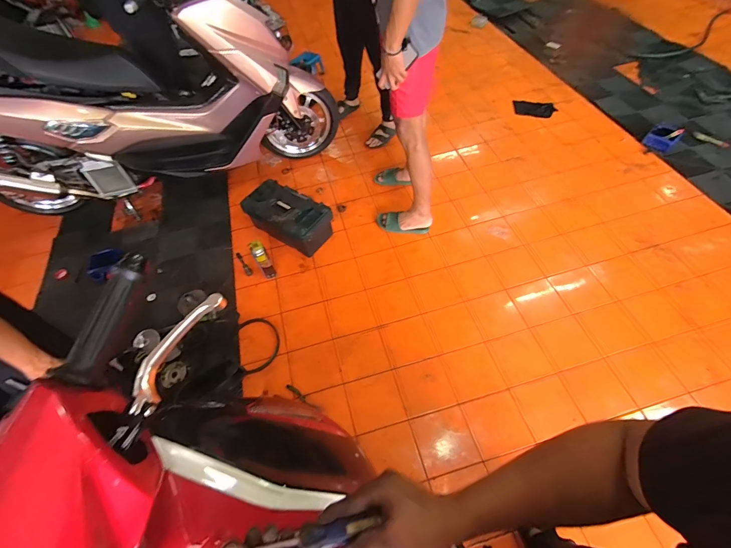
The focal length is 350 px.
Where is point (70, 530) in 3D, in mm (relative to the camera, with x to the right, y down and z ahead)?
(-221, 192, 262)

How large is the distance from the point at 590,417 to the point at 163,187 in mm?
2443

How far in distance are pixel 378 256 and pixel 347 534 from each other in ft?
4.706

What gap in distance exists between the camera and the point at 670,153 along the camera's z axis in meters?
2.016

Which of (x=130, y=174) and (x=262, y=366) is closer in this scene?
(x=262, y=366)

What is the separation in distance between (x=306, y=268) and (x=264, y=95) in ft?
2.862

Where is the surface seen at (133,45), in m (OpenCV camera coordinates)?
(-1.165, -1.148, 1.754)

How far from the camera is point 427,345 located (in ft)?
4.797

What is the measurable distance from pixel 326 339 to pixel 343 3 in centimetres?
179.7

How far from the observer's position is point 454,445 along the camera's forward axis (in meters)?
1.219

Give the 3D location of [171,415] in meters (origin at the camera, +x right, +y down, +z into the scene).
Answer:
(-0.285, 0.207, 0.512)

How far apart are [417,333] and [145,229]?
5.652 ft

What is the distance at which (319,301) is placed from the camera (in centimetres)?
163.7

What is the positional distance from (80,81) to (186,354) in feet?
4.409

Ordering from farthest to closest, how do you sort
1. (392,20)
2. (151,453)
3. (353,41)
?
(353,41) → (392,20) → (151,453)

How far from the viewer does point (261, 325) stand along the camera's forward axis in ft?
5.246

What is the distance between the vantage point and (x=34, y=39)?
147.1 cm

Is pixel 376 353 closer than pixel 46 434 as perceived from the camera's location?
No

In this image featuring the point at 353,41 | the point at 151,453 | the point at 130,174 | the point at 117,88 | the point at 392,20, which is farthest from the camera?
the point at 353,41

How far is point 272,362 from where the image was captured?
1.465 metres

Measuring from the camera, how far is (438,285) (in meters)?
1.587

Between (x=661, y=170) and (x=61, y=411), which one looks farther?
(x=661, y=170)

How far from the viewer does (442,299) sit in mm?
1549
